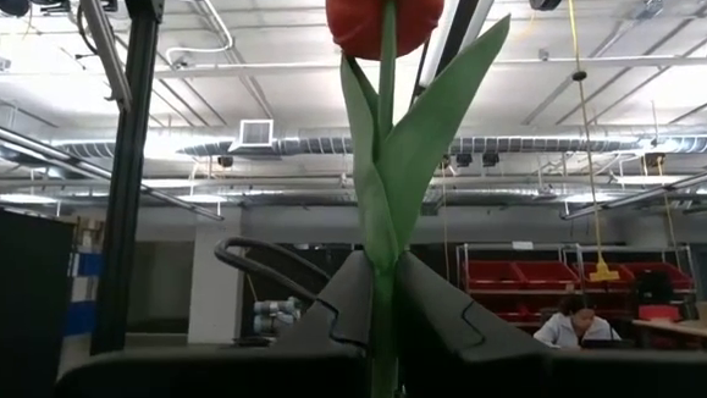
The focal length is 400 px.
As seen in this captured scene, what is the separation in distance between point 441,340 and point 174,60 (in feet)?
12.21

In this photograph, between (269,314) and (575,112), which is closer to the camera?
(269,314)

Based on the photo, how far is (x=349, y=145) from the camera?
414.6 centimetres

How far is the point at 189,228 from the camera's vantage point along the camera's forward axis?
16.897 feet

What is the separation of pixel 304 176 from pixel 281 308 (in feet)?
8.27

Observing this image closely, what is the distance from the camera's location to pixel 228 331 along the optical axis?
4.77 metres

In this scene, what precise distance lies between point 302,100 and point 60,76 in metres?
2.06

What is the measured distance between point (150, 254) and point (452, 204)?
389.1cm

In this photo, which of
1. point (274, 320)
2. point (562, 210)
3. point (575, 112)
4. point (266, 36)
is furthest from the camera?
point (562, 210)

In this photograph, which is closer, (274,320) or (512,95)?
(274,320)

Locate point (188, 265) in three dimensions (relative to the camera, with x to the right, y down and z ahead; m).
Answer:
(-2.123, 0.857, 5.010)

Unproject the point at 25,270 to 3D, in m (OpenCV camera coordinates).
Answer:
(-1.939, 0.422, 2.264)

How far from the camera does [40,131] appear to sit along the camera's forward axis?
4.05 metres

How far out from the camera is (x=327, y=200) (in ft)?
17.07

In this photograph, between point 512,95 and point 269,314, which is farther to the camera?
point 512,95

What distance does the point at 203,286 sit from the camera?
4.96 meters

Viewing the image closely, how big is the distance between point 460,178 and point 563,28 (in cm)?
236.4

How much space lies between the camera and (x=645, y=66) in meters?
3.05

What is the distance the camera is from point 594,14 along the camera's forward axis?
2657 mm

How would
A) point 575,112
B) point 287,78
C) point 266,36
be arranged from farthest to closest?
point 575,112
point 287,78
point 266,36

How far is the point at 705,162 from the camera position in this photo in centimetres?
451.9

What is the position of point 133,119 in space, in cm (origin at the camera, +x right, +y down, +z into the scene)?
(-36.4, -13.2, 64.0)

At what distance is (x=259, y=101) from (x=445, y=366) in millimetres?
4017
